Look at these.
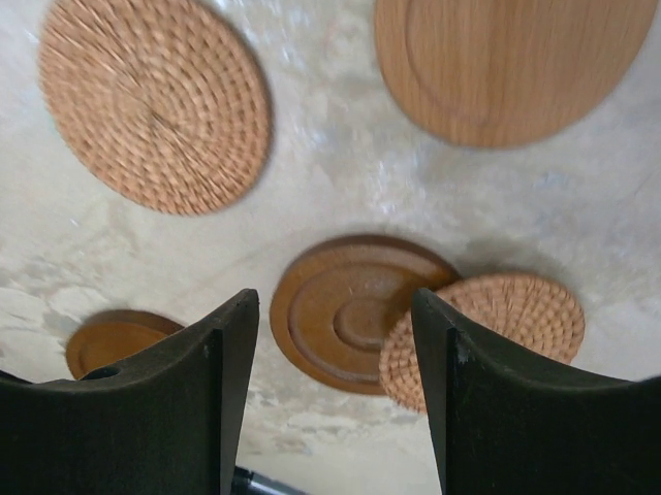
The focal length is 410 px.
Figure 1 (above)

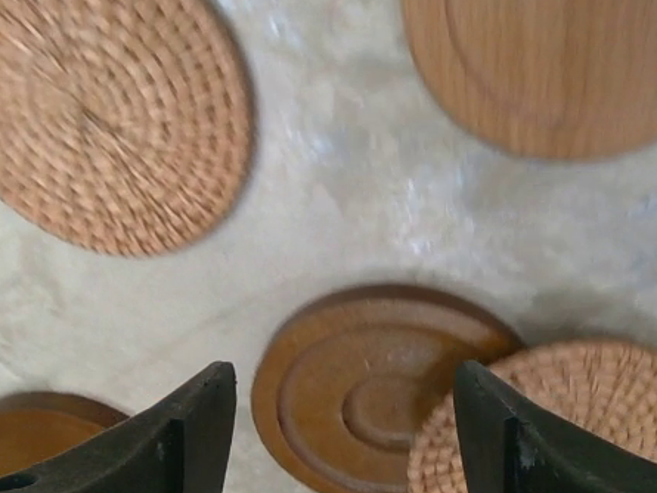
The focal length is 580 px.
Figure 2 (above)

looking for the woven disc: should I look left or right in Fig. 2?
left
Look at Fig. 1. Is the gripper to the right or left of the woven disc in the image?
right
